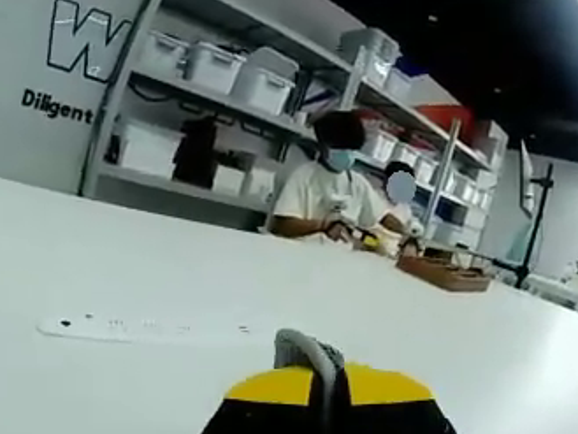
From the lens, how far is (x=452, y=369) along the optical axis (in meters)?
0.503

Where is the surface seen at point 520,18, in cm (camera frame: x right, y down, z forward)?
(189.4, -165.0, 232.0)

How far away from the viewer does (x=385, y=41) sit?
8.683 feet

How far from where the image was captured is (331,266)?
1.017 meters

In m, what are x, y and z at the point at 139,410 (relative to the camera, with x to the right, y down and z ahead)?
(-0.121, 0.153, 0.250)

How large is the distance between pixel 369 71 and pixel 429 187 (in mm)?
1364

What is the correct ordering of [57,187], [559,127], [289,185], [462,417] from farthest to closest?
1. [559,127]
2. [57,187]
3. [289,185]
4. [462,417]

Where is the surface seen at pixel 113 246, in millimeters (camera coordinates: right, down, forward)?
(-303, 53, 589)

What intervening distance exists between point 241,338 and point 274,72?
2043 mm

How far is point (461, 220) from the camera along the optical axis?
14.135 feet

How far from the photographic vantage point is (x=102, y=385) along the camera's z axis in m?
0.260

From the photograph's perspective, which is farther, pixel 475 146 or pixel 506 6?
pixel 475 146

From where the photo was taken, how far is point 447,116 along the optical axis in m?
4.095

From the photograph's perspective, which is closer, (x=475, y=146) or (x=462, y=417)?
(x=462, y=417)

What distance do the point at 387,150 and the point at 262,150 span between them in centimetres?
104.1

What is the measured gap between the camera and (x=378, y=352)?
0.512 m

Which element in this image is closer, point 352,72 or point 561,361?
point 561,361

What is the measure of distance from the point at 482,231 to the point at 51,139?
16.201 ft

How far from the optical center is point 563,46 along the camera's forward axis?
2.390 meters

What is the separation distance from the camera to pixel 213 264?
2.278ft

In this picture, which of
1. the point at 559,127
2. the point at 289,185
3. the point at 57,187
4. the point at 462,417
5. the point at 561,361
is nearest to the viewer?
the point at 462,417

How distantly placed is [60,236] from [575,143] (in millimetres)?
5725

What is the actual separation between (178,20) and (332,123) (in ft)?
4.752
